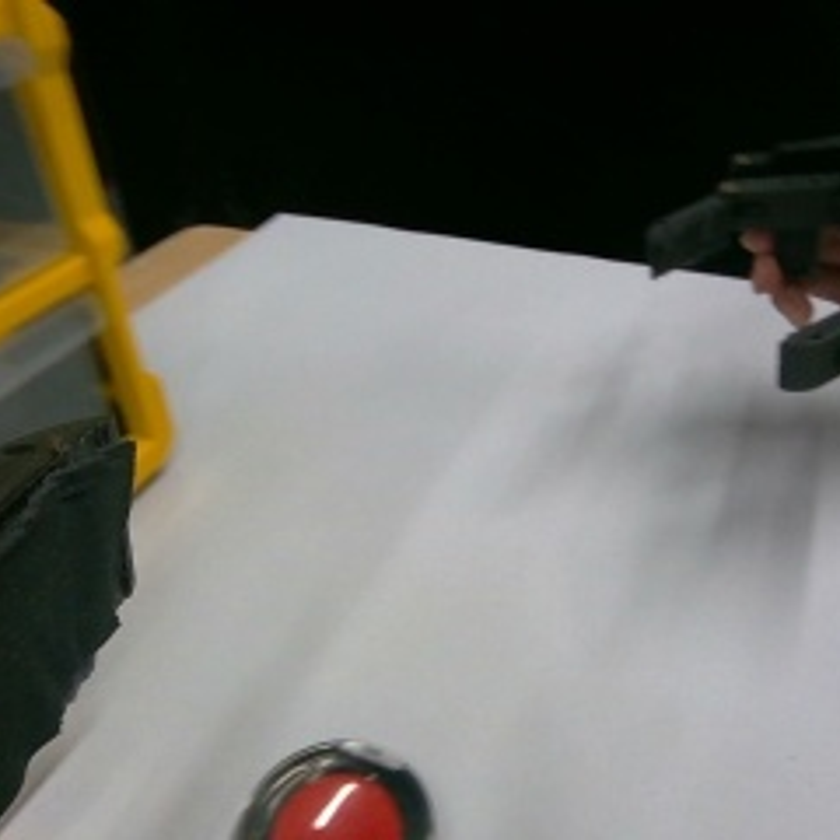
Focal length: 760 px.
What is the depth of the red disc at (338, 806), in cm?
24.2
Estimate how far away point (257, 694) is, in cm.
28.1
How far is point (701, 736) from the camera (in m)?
0.264
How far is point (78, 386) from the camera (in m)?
0.334
